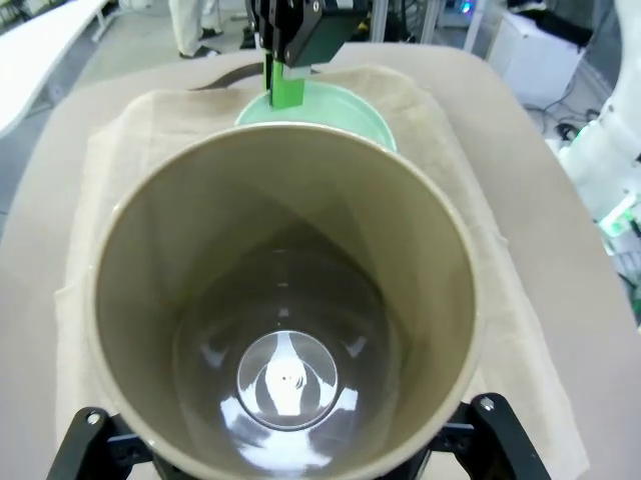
Farther one, point x=196, y=183 or point x=383, y=254? Answer: point x=383, y=254
please estimate depth for point x=420, y=77
Use m. Answer: 0.392 m
Tell me the distance from the viewpoint to point x=128, y=277. Use m. Answer: 0.097 m
how far apart point x=499, y=449 and point x=196, y=183
Use m. Answer: 0.116 m
Is point x=316, y=240 nearer to the camera than point x=90, y=35, or the other way round? Answer: point x=316, y=240
Could you work out the distance between point x=90, y=35 and point x=420, y=77 (m)? Answer: 3.289 m
